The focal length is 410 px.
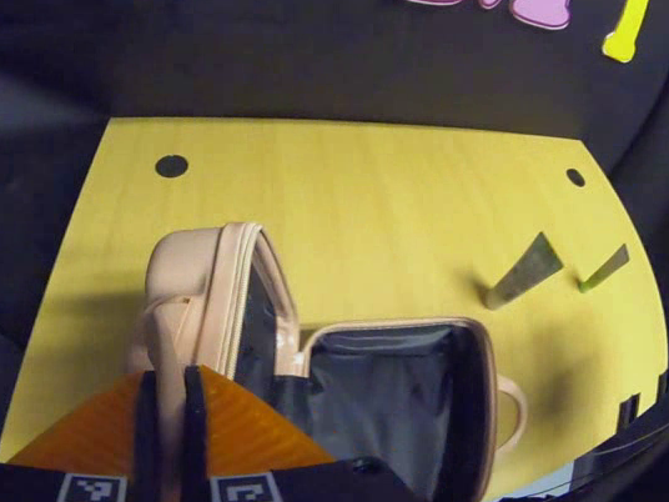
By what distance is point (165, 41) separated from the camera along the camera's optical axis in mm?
447

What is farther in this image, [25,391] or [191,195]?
[191,195]

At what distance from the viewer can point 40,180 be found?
0.549 meters

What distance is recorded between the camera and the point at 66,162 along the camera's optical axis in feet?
1.883

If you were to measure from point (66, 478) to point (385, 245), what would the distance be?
0.547 m

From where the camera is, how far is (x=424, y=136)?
0.734 meters

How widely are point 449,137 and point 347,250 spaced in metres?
0.367

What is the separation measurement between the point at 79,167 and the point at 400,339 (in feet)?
2.038

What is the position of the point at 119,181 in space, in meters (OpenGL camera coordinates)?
(-0.325, 0.118, -0.535)

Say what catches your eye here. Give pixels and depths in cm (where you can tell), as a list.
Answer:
- yellow table (372, 195): 63.3 cm
- grey tube (524, 270)
- suitcase (249, 334)
- green-capped tube (604, 270)

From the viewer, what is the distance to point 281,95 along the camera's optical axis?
60.7cm

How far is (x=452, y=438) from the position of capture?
43.0 cm

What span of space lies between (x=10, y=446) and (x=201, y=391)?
41.9 cm

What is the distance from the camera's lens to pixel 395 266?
57.5 centimetres

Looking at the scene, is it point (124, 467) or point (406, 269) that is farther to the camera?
point (406, 269)

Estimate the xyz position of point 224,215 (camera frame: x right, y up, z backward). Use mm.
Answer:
(-157, 57, -551)

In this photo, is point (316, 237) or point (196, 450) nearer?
point (196, 450)

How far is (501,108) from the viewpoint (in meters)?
0.699
